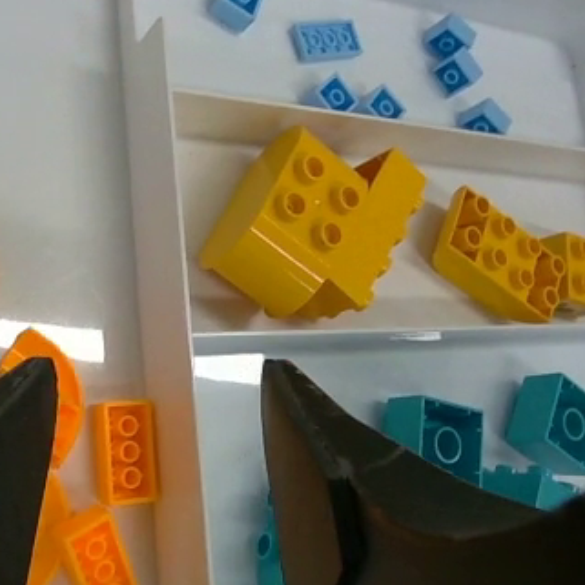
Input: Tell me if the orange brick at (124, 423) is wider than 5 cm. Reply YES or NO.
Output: NO.
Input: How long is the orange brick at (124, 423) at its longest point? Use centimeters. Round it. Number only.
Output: 3
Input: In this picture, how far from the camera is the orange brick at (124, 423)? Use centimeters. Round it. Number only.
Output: 23
